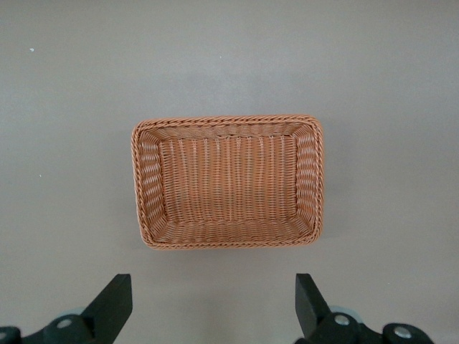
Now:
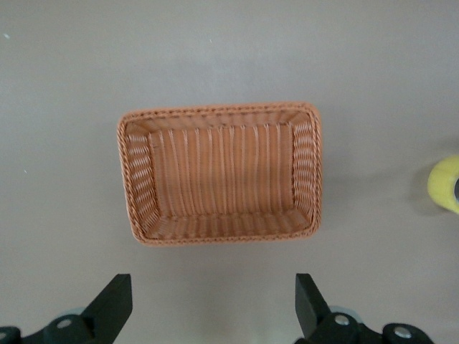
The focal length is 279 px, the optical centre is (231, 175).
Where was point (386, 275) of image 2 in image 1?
[386, 284]
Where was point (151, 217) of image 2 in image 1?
[159, 222]
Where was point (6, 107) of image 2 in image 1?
[27, 115]
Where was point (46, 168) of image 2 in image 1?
[61, 172]
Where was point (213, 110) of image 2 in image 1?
[222, 120]
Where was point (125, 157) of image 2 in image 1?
[138, 163]
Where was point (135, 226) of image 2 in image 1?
[144, 229]
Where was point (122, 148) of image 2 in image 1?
[135, 155]
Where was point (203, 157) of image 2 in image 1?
[210, 165]
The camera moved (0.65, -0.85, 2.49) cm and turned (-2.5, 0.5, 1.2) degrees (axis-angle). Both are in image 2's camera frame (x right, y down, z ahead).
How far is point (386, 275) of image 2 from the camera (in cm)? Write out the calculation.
In image 1: (386, 284)
Lens distortion: small
Without the rotation = (386, 284) rotated by (2.5, -0.5, -1.2) degrees = (383, 267)
Shift in y = 267 - 275 = -8 px, too small to triangulate
Depth ~ 59.2 cm
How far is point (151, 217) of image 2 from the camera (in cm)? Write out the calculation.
In image 1: (159, 222)
Lens distortion: small
Without the rotation = (159, 222) rotated by (2.5, -0.5, -1.2) degrees = (158, 211)
Shift in x = 158 - 151 = 7 px, too small to triangulate
Depth ~ 53.1 cm
